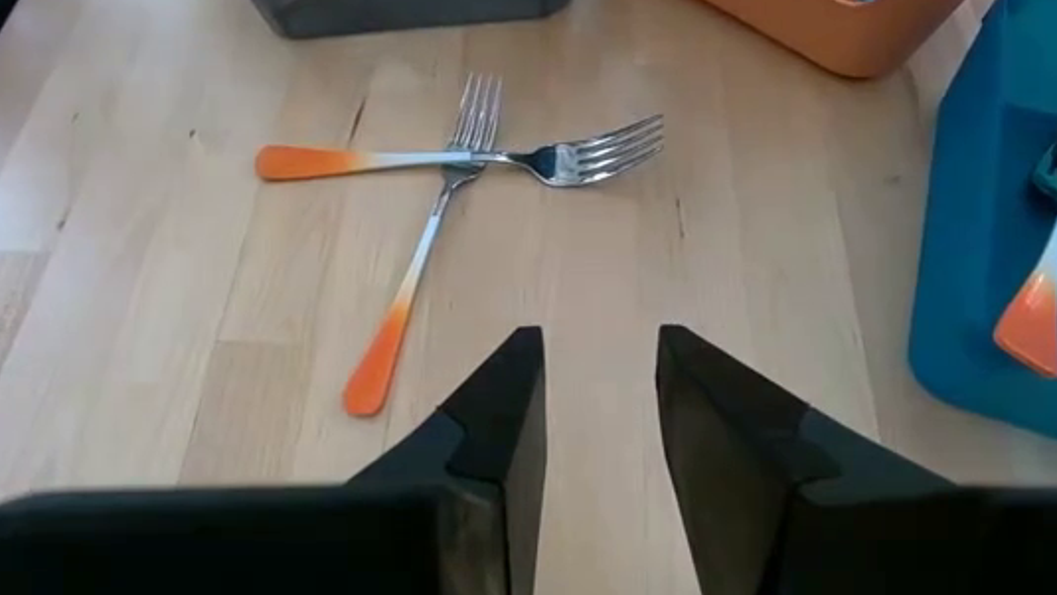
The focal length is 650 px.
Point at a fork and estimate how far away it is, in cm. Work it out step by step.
Position in the image: (579, 163)
Opposite edges: (266, 179), (662, 147)
Size in the image = sqrt((662 - 266)**2 + (179 - 147)**2) = 397 px
Actual size ~ 19.8 cm
Depth = focal length * actual size / size in the image = 650 * 19.8 / 397 = 32.4 cm
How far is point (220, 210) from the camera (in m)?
0.315
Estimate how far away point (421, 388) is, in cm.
27.1
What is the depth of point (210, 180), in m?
0.324
